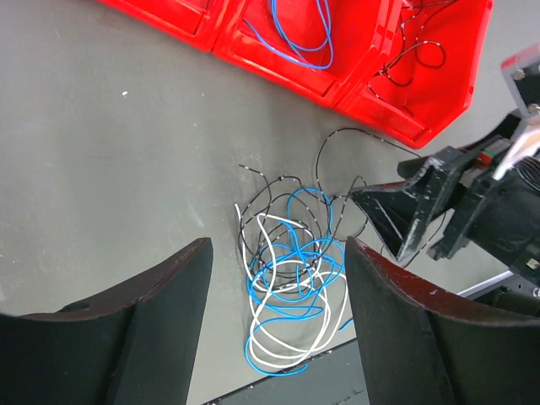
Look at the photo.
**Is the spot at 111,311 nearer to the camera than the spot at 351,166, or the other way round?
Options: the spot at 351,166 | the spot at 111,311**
the spot at 111,311

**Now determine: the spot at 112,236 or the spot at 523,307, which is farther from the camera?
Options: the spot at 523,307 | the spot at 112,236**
the spot at 523,307

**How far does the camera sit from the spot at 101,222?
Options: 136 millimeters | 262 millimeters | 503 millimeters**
262 millimeters

